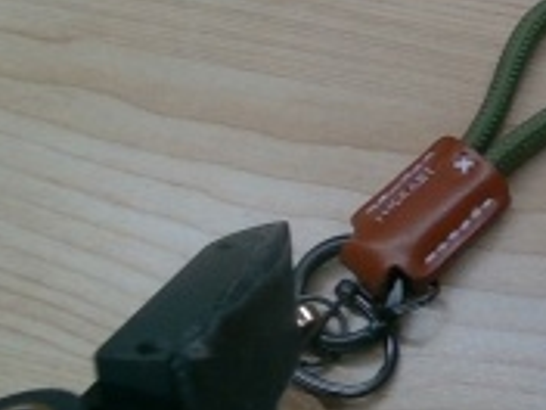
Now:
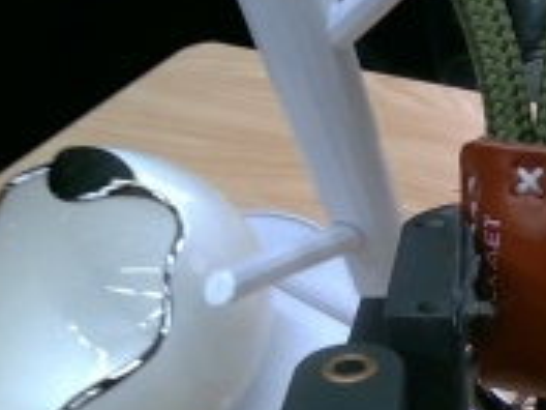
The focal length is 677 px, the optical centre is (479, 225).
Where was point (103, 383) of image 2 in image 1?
out of view
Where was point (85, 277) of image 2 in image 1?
out of view
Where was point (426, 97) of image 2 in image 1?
out of view
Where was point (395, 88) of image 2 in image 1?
out of view
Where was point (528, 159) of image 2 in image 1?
moved
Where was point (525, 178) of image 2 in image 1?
moved
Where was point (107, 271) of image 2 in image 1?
out of view
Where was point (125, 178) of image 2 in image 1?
out of view
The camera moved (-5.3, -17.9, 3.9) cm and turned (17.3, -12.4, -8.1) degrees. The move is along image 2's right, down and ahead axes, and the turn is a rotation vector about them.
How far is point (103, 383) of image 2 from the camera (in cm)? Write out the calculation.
In image 1: out of view, so can't triangulate
Estimated depth ≈ 21.5 cm
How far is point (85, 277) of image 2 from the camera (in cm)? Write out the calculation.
In image 1: out of view, so can't triangulate
Estimated depth ≈ 30.5 cm
